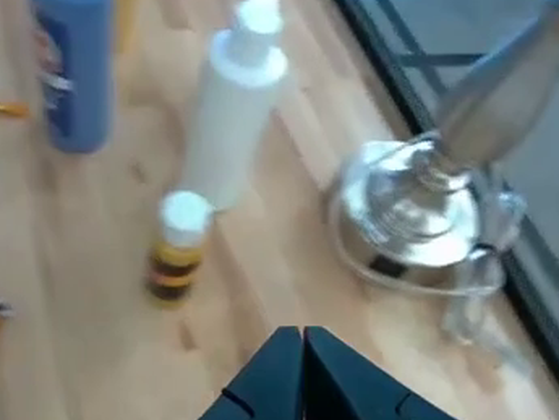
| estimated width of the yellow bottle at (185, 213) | 27 millimeters |
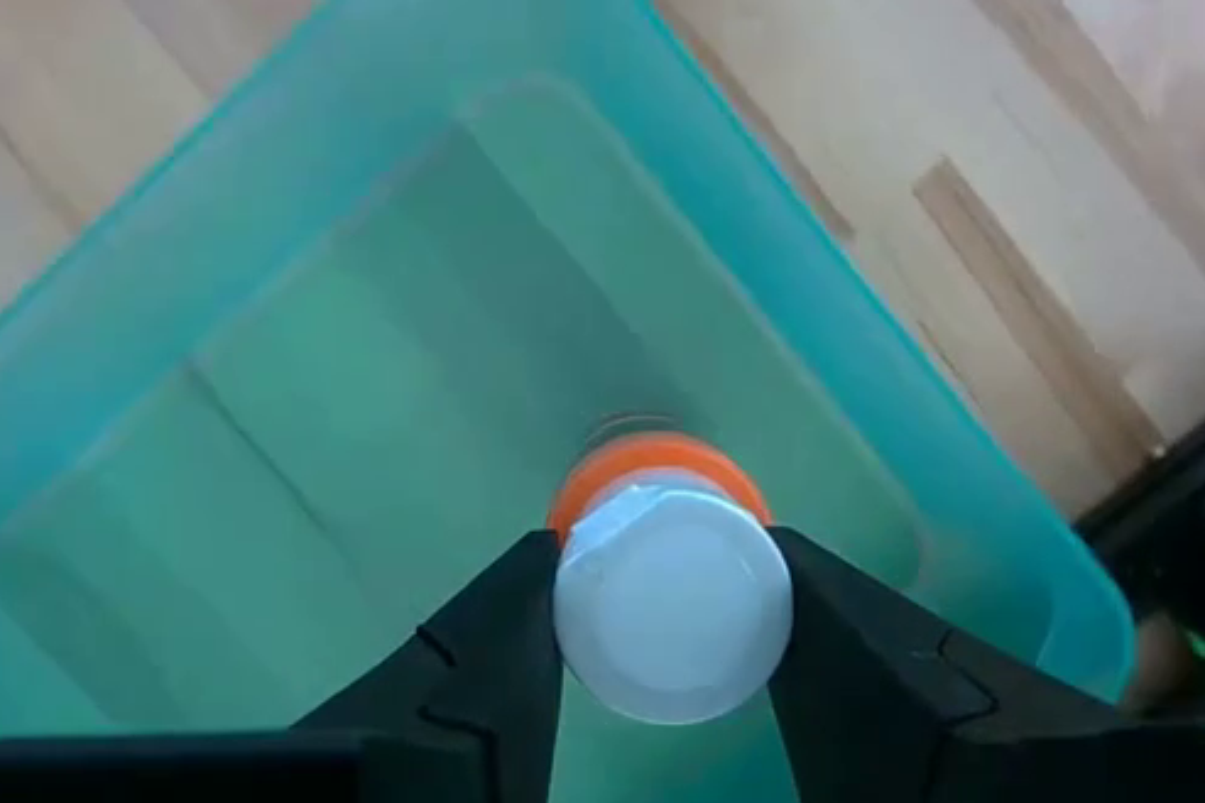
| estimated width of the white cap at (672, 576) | 28 millimeters |
